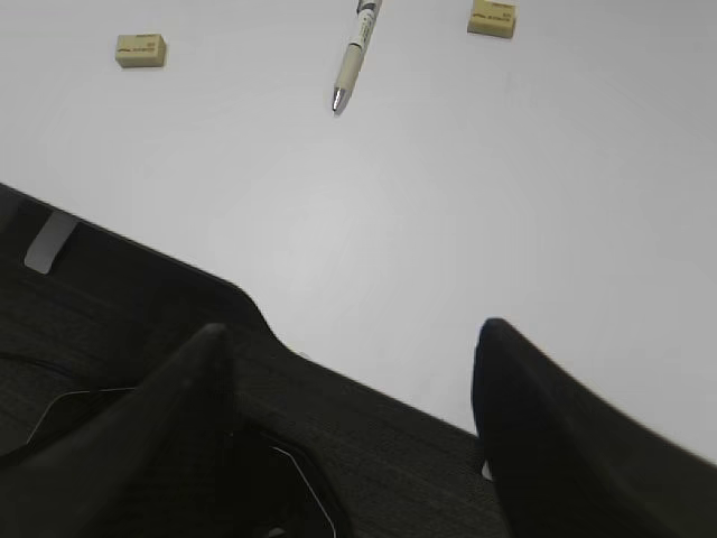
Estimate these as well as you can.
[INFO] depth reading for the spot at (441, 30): 41.0 centimeters
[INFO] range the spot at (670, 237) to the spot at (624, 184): 4.3 centimeters
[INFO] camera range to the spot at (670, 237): 34.9 centimeters
